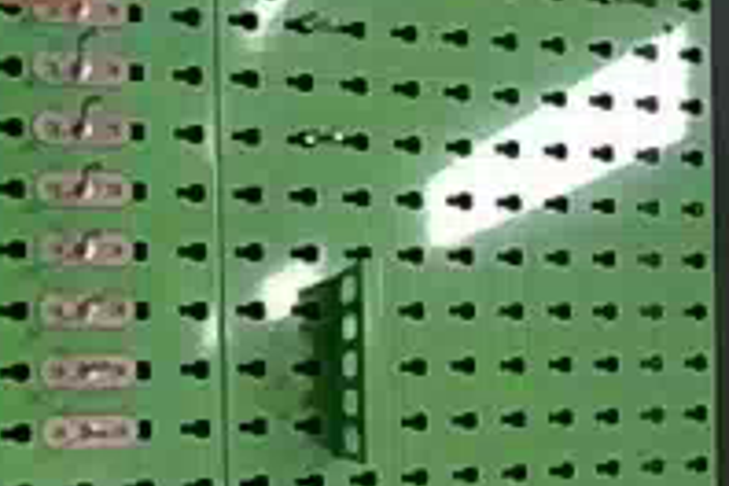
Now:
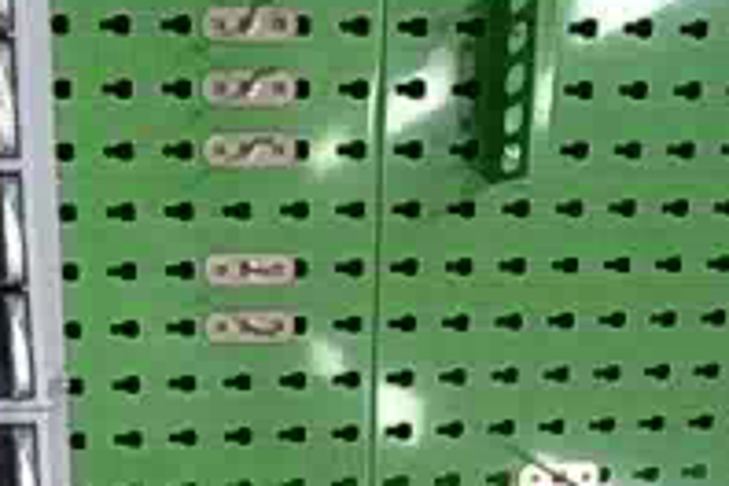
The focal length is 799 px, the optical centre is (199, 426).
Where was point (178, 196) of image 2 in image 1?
[16, 481]
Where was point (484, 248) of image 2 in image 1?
out of view
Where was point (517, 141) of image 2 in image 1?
[354, 423]
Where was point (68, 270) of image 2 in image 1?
out of view
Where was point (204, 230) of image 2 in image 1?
out of view
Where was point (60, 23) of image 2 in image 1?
out of view
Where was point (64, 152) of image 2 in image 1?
out of view
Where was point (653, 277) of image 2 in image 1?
out of view
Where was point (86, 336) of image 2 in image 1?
out of view
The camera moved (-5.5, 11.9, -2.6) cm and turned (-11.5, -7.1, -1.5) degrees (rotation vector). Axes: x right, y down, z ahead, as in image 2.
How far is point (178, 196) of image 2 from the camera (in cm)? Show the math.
Same point in image 1: (16, 481)
Lens distortion: small
With the camera's turn undone = (16, 481) rotated by (11.5, 7.1, 1.5) degrees = (118, 317)
Shift in y = 317 − 196 = 121 px
Pixels from centre = 317 − 426 = -109 px
Depth = (focal length × move down − pixels from centre × move ahead) / shift = (799 × 11.9 − (-109) × (-2.6)) / 121 = (9508.1 − 283.4) / 121 = 9224.7 / 121 = 76.2 cm
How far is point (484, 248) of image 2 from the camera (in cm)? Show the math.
Same point in image 1: out of view, so can't triangulate
Depth by eye ≈ 79.0 cm
